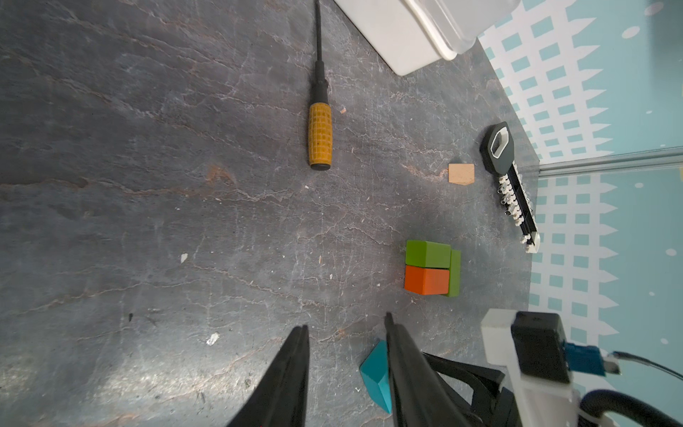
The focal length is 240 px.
### my fingertips and the orange wooden cuboid: how far apart?
Distance is 22.4 cm.

